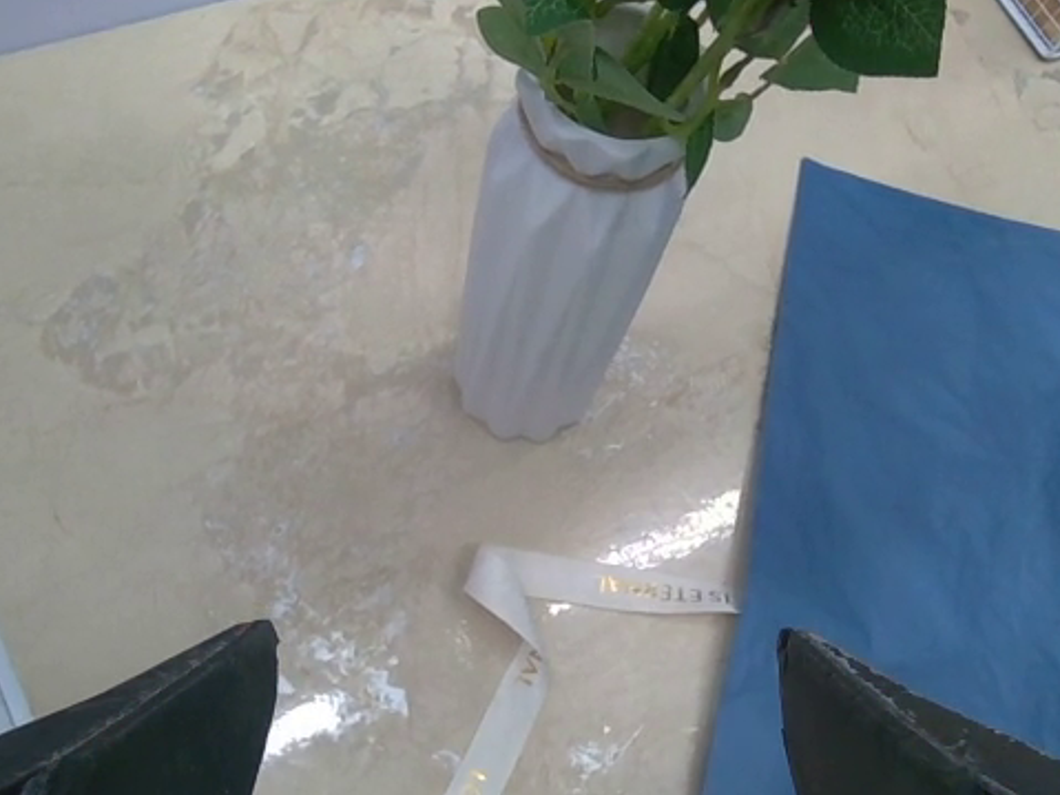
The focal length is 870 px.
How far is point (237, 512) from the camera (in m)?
0.455
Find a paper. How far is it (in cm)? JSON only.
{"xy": [1001, 521], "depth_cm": 53.9}
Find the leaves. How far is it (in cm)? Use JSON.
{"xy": [684, 27], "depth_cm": 24.7}
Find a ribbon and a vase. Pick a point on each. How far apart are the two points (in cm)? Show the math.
Ribbon: at (536, 654), depth ≈ 46.1 cm
Vase: at (558, 277), depth ≈ 32.9 cm
Offset in the image plane ≈ 16.7 cm
Depth offset = 46.1 - 32.9 = 13.2 cm
Total distance = √(offset in the image plane² + depth offset²) = √(16.7² + 13.2²) = 21.3 cm
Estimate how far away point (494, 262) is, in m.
0.337
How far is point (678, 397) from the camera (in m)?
0.523
